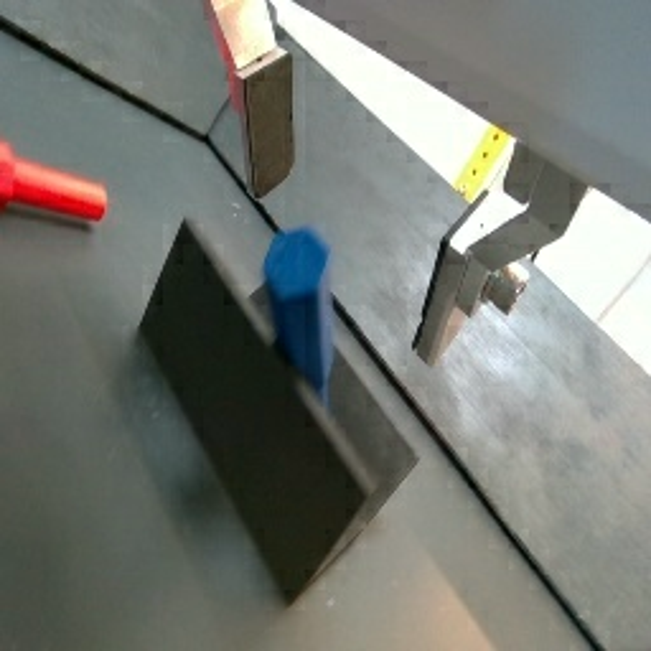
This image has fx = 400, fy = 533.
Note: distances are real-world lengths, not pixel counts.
Euclidean the spot at pixel (629, 464)–the spot at pixel (423, 57): 0.382 m.
estimated depth of the spot at pixel (143, 484): 0.140 m.
nearer to lens (the spot at pixel (151, 438) / the spot at pixel (19, 479)): The spot at pixel (19, 479).
the spot at pixel (352, 171)-the spot at pixel (423, 57) closer to camera: The spot at pixel (423, 57).
estimated depth of the spot at pixel (138, 583): 0.118 m.
